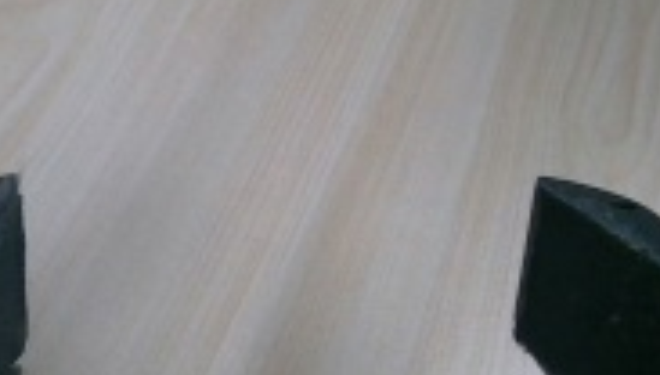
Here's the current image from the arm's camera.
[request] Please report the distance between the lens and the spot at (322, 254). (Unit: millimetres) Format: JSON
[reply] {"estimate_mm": 199}
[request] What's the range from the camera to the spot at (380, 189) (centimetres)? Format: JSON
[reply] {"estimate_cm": 21.2}
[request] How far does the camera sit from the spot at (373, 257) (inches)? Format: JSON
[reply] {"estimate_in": 7.9}
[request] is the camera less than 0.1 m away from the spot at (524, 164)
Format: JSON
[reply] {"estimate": false}
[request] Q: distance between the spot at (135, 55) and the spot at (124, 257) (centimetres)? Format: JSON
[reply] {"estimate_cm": 6.8}
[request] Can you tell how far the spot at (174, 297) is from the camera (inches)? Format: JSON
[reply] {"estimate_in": 7.3}
